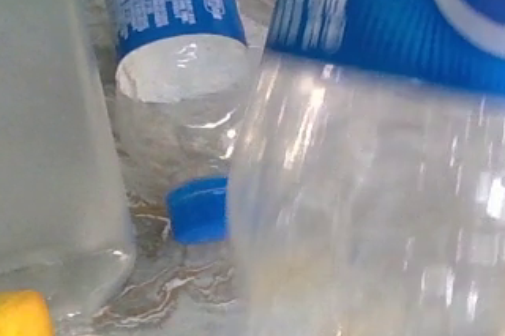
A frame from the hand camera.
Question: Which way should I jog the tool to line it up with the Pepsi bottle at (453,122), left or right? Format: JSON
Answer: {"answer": "right"}

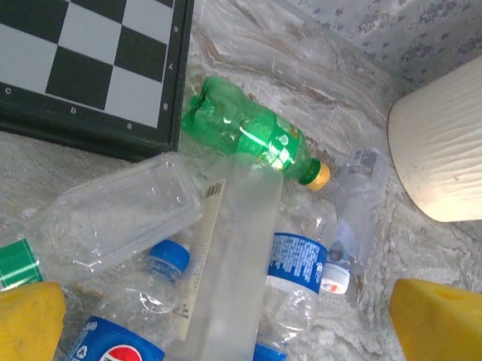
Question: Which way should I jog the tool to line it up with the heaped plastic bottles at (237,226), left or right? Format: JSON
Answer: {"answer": "right"}

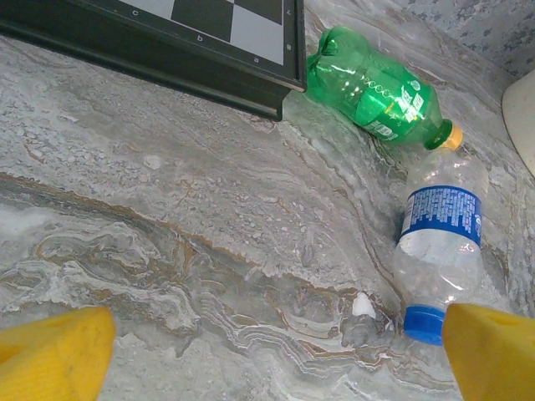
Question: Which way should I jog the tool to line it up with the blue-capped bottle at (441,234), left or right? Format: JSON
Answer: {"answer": "right"}

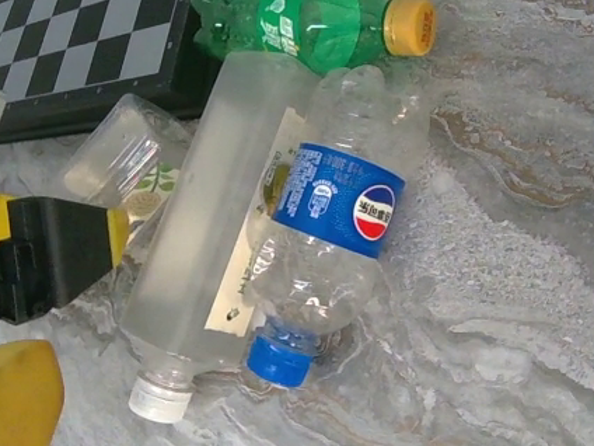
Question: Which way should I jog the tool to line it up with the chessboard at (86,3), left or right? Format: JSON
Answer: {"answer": "left"}

